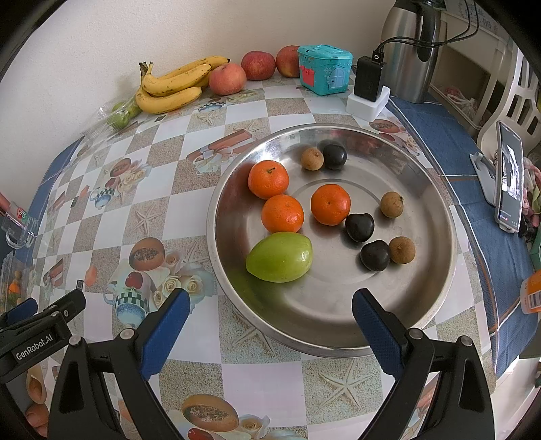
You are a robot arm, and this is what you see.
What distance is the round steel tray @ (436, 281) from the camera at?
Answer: 13.2 centimetres
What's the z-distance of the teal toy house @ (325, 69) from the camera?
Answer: 25.0 centimetres
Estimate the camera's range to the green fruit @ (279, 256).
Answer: 15.1 centimetres
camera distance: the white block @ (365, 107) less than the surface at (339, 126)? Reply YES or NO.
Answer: NO
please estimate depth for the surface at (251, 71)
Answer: 32.8 centimetres
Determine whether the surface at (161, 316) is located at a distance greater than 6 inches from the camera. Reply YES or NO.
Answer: NO
